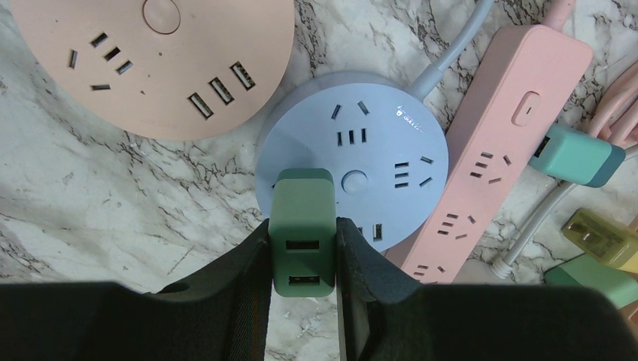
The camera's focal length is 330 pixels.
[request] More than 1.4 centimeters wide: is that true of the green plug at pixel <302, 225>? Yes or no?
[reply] Yes.
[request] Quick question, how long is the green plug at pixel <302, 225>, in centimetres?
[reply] 5.7
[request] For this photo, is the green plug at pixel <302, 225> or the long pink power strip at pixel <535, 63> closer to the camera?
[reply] green plug
